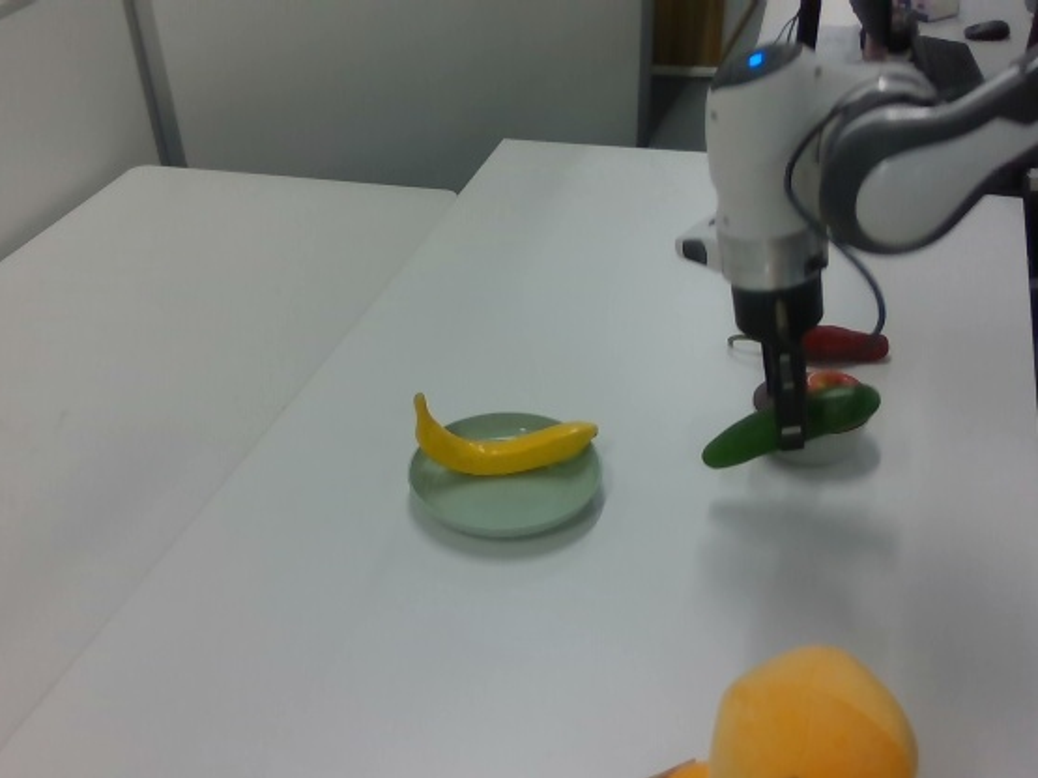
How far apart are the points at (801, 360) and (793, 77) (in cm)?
25.7
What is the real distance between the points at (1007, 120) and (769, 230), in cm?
19.4
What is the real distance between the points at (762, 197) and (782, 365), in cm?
15.9
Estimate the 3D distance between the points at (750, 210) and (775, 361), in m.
0.145
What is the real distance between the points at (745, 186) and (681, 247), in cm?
12.4
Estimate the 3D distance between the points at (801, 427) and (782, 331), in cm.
11.1
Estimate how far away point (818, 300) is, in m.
0.969
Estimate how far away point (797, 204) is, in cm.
90.5
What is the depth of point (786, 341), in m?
0.977
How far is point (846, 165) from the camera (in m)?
0.803
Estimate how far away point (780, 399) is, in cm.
98.2
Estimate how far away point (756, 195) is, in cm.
89.8
